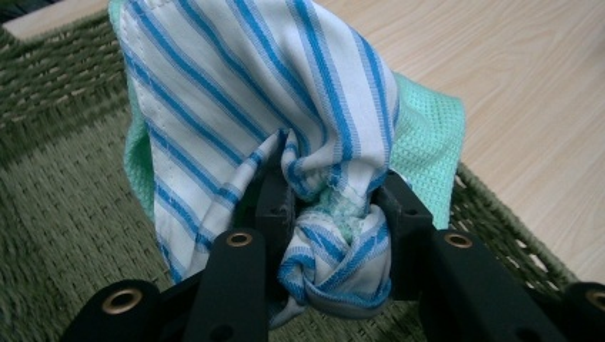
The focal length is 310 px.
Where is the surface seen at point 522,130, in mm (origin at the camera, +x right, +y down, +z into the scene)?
(236, -44, 330)

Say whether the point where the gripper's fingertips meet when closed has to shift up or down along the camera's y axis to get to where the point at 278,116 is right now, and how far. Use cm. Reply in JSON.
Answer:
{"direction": "up", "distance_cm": 2.4}

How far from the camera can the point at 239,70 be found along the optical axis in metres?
0.089

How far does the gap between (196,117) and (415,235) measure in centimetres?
7.1

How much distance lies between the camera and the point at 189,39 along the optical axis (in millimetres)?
86

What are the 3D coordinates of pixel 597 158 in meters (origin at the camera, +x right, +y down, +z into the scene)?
(0.311, -0.013, 0.325)

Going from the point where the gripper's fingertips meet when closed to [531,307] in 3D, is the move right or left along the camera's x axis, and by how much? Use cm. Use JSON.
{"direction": "right", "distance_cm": 2.8}

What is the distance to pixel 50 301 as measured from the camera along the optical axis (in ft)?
0.745

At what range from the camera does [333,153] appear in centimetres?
8.2

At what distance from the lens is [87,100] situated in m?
0.293

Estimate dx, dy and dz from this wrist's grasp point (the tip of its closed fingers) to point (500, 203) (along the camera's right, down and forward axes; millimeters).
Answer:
(97, 10, 53)

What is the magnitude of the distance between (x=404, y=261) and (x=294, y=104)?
0.051 metres

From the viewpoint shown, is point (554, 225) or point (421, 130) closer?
point (421, 130)

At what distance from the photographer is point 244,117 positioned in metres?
0.096

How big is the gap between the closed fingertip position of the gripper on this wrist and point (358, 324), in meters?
0.177

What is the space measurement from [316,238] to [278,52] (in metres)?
0.050

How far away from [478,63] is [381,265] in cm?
36.7

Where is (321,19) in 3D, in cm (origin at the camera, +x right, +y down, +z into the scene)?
(0.5, -3.9, 7.9)

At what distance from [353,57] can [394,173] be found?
0.123 feet

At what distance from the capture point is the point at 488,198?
0.167 metres

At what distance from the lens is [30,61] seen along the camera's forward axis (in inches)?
9.69

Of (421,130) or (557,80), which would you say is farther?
(557,80)

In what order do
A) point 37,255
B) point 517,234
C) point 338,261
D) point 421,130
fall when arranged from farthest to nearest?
1. point 37,255
2. point 517,234
3. point 421,130
4. point 338,261

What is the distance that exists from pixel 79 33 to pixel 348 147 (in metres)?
0.279

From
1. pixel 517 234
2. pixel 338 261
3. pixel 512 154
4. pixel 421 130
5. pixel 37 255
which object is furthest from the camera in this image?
pixel 512 154

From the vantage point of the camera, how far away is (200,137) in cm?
9.7
